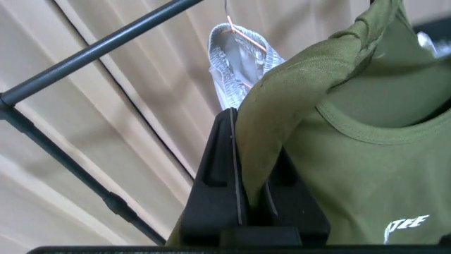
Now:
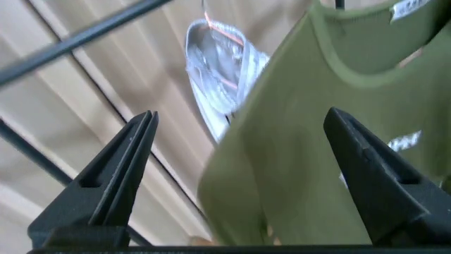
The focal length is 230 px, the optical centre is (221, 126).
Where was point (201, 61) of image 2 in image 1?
[224, 63]
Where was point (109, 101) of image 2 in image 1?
[132, 103]
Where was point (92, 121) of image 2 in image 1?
[117, 121]
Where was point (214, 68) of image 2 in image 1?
[237, 69]
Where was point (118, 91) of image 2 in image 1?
[140, 92]
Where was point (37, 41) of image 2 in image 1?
[68, 48]
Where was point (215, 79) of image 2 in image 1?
[237, 82]
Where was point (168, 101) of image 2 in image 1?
[189, 103]
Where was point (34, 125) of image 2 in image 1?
[62, 125]
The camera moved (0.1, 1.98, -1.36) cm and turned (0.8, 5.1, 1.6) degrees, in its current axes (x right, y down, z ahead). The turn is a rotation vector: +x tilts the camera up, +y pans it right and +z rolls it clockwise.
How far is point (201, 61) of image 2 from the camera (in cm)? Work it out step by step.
Same point in image 1: (224, 63)
Lens distortion: small
With the camera's turn undone = (224, 63) rotated by (-0.8, -5.1, -1.6) degrees = (202, 66)
Disparity in y = 66 - 61 = 5 px, too small to triangulate
Depth ≈ 51.1 cm
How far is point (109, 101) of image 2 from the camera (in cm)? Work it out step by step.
Same point in image 1: (132, 103)
Lens distortion: small
With the camera's turn undone = (132, 103) rotated by (-0.8, -5.1, -1.6) degrees = (107, 108)
Disparity in y = 108 - 101 = 7 px, too small to triangulate
Depth ≈ 67.2 cm
